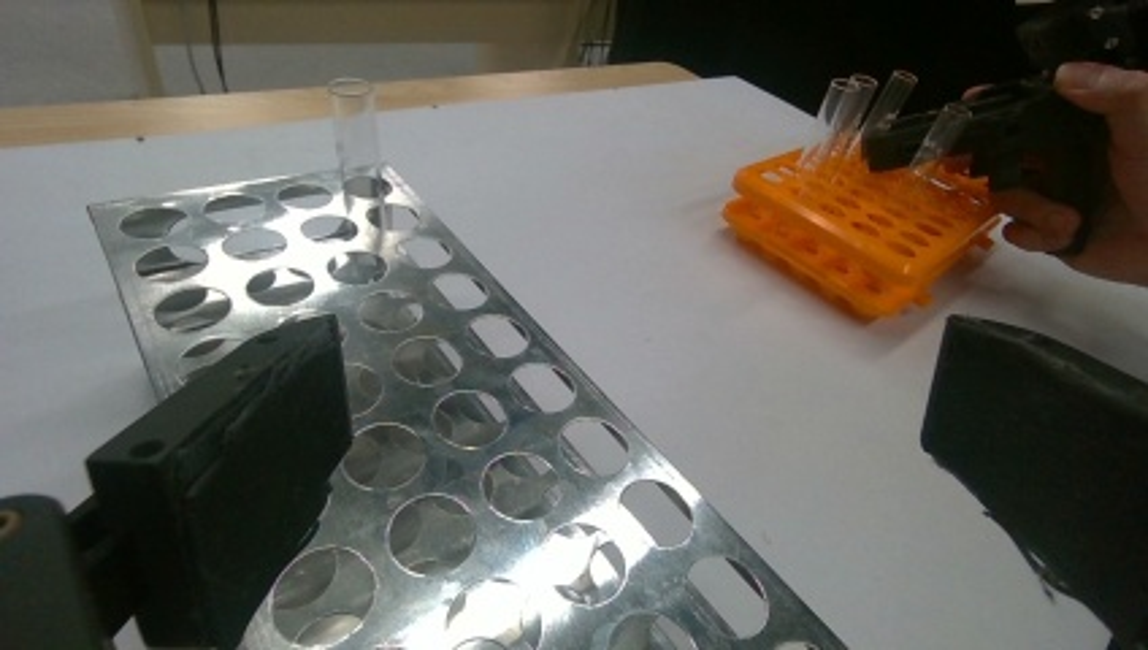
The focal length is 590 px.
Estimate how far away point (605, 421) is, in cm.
15.9
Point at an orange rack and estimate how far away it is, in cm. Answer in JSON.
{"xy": [862, 231], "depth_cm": 34.8}
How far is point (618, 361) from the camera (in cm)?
28.5
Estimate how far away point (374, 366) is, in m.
0.156
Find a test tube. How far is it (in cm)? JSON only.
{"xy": [353, 90], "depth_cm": 20.0}
